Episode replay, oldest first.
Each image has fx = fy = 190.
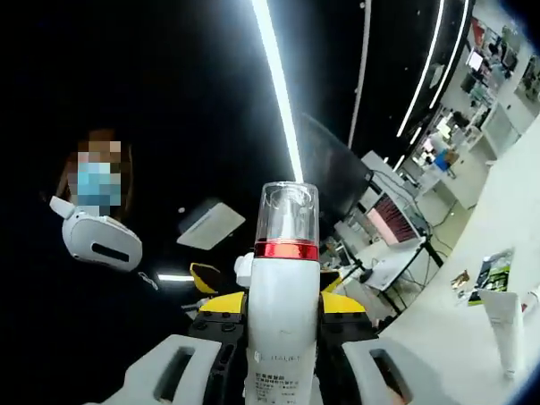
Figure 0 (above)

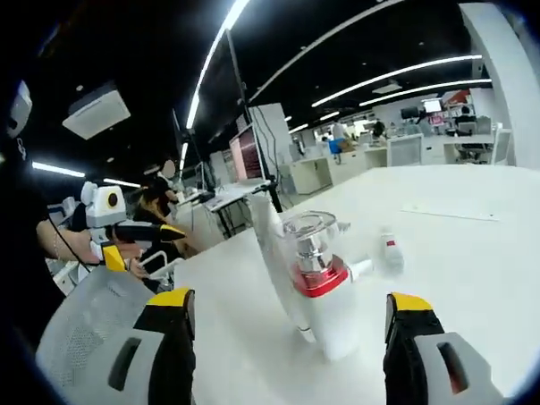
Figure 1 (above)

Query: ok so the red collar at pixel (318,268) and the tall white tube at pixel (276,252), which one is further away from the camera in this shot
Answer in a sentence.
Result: The tall white tube is further.
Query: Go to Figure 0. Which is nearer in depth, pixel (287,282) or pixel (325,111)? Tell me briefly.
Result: Pixel (287,282), I think.
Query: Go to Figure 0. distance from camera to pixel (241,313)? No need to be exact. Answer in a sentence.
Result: Its depth is about 8 cm.
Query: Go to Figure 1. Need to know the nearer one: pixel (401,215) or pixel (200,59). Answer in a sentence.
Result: Pixel (401,215) sits closer.
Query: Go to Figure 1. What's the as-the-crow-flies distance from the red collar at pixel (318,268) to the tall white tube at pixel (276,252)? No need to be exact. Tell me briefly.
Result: Estimated: 4 cm.
